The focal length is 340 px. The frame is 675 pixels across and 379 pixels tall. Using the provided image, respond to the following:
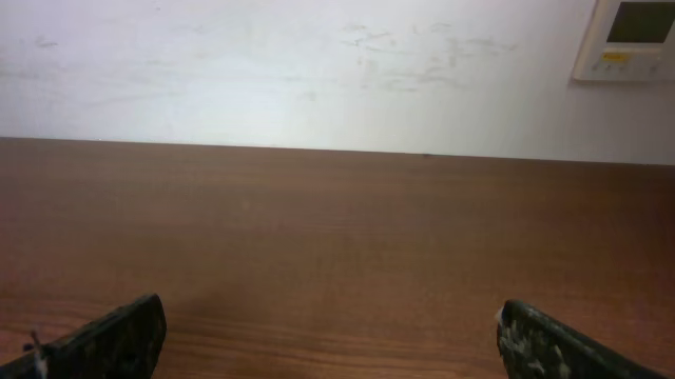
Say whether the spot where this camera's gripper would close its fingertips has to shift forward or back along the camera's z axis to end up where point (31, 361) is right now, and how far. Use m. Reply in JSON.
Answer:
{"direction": "back", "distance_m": 0.036}

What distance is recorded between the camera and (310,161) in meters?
0.585

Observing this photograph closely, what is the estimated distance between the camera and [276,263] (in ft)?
1.184

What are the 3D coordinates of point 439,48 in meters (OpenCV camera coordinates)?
(0.164, -0.220, 0.535)

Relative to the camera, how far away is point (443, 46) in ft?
1.749

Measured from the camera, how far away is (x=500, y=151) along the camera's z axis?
0.607 meters

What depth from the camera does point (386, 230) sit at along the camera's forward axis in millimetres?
417

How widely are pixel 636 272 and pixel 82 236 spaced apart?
24.18 inches

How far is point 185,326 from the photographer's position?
0.291 m

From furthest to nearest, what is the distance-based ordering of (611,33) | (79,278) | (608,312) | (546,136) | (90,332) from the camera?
(546,136) > (611,33) > (79,278) > (608,312) > (90,332)

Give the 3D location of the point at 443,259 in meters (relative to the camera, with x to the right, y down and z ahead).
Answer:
(0.118, 0.077, 0.371)

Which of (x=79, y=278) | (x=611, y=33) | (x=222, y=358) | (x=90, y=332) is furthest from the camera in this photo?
(x=611, y=33)

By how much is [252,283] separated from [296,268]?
47mm

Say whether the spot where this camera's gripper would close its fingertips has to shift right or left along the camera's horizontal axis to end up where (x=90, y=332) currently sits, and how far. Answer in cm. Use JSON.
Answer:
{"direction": "left", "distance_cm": 5.0}

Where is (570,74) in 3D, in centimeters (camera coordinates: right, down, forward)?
(37.3, -18.2, 53.8)

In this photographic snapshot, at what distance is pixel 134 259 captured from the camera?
363mm

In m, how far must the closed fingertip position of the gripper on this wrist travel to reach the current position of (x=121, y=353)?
0.051

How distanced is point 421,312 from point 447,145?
37.6cm

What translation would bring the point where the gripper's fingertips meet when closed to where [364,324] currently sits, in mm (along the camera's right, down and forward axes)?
(26, 82, 200)

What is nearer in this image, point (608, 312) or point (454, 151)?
point (608, 312)

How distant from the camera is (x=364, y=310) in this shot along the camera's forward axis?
30.9 cm

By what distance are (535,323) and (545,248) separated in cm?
36.9

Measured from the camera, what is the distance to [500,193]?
49.9cm

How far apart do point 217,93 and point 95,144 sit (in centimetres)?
26.3

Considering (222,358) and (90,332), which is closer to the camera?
(90,332)

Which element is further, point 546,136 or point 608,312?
point 546,136

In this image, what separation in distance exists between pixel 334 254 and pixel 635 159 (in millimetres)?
584
